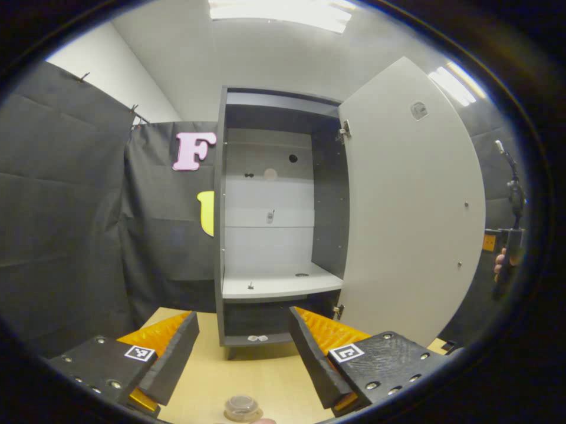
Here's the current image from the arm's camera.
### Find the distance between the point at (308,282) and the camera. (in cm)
Relative to the camera, the point at (308,282) sits at a depth of 49.5 centimeters.

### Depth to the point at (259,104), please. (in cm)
The distance from the camera to the point at (259,104) is 44.0 centimeters.

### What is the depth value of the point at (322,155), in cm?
Relative to the camera, the point at (322,155) sits at a depth of 66.6 centimeters.

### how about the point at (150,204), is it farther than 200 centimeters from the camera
nope

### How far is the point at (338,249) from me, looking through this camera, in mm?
The point at (338,249) appears at a camera distance of 554 millimeters.

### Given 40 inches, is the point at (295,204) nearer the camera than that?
yep

